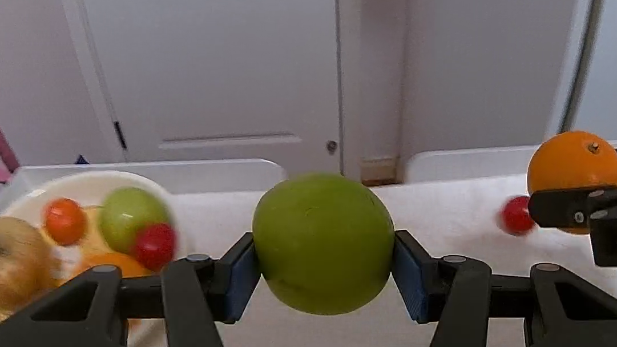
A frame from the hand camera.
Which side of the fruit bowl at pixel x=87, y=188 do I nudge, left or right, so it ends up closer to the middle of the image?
left
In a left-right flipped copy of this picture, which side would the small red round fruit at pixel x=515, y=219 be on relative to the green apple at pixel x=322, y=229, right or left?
left
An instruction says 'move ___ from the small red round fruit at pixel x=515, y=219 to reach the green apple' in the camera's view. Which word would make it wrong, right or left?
right
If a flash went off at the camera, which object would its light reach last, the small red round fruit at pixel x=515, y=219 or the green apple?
the small red round fruit
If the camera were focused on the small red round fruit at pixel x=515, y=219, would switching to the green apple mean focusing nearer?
yes
